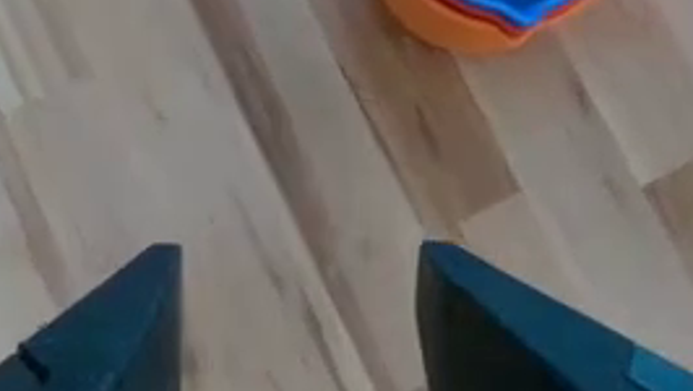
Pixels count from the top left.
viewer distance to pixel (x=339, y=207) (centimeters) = 34.0
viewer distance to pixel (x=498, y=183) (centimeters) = 35.0
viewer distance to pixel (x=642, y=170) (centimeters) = 35.9
